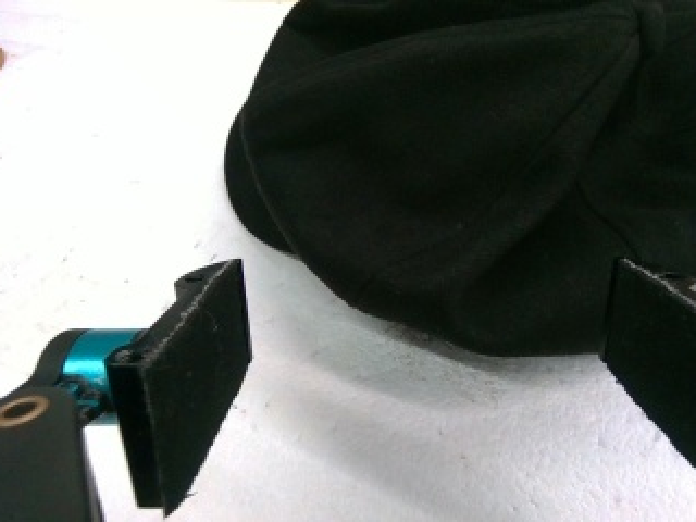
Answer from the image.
From where this photo was taken, how far away is the cap at (503,153)? In cm, please. (Use 'None' if it's out of view.)
Roughly 15.6 centimeters from the viewpoint.
Where along the depth axis is the spot at pixel (479,499), counting from the camera? In cm, please.
Estimated at 14.8 centimeters.
Determine the distance from the spot at pixel (566,386) to the spot at pixel (46,148). In cm, please.
I'd say 35.5 centimeters.
